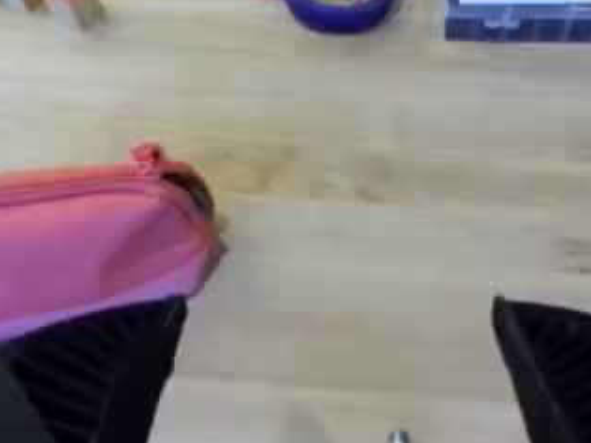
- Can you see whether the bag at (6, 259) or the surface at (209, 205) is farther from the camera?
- The surface at (209, 205).
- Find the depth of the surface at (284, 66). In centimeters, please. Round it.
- Roughly 55 cm.
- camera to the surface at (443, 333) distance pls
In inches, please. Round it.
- Roughly 17 in.
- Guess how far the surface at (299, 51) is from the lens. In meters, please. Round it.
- Roughly 0.56 m.
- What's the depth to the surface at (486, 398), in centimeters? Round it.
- Roughly 40 cm.
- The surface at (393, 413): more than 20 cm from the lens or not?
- Yes.
